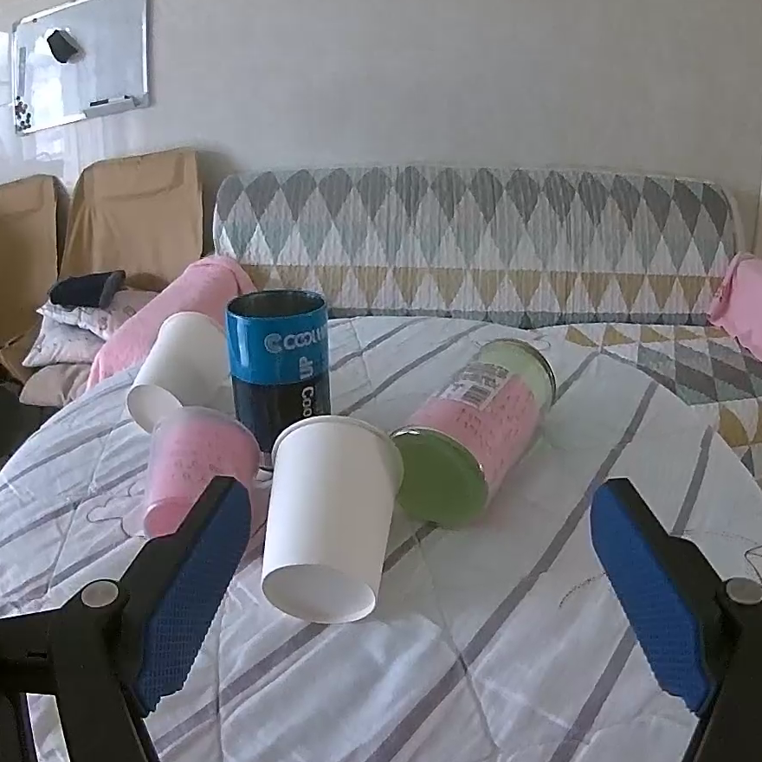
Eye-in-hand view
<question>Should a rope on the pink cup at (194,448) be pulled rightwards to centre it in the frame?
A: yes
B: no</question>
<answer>A</answer>
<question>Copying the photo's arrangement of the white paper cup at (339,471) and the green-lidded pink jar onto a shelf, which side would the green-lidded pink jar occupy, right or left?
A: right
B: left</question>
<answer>A</answer>
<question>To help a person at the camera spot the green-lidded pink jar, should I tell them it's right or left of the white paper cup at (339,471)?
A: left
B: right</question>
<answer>B</answer>
